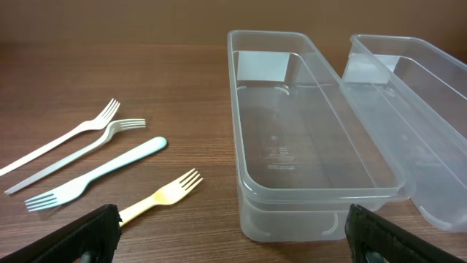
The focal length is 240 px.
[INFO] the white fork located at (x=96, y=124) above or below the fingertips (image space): Above.
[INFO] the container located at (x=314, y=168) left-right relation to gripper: Right.
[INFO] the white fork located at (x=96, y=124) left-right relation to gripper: Left.
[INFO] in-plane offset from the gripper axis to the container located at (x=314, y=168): Right: 4.1 inches, down: 4.1 inches.
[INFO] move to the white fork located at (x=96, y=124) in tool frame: Left: 7.8 inches, down: 2.6 inches, forward: 9.3 inches.
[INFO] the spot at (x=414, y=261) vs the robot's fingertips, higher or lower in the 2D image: Lower.
